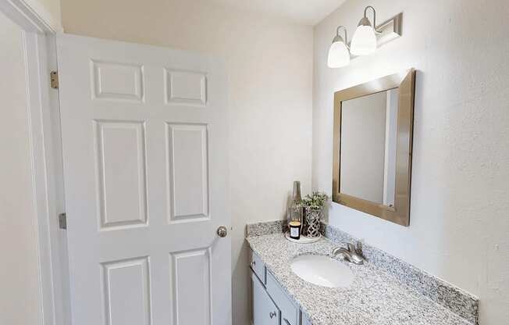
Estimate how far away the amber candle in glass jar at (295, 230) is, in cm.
158.1
